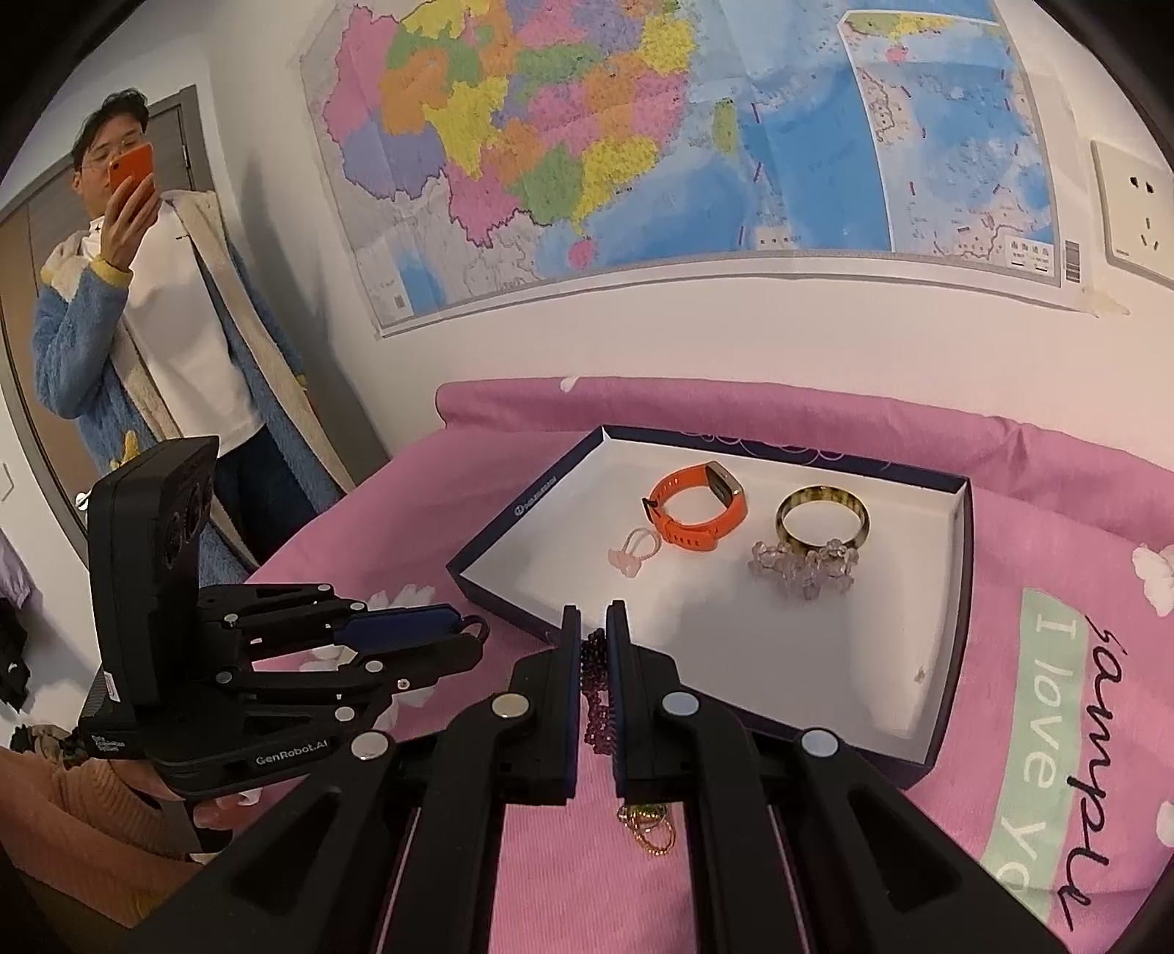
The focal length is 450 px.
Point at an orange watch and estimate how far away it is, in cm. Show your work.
Position in the image: (711, 475)
Endpoints: (663, 539), (729, 473)
Apparent size = sqrt((729 - 663)^2 + (539 - 473)^2) = 93 px
True size: about 6.2 cm
Distance from the camera = focal length * true size / apparent size = 450 * 6.2 / 93 = 30.0 cm
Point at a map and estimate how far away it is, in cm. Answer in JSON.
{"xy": [503, 147], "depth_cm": 33.9}
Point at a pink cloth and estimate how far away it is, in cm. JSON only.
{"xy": [462, 475], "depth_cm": 45.8}
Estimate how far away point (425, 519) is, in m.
0.41
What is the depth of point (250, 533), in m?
0.70
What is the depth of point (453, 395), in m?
0.62
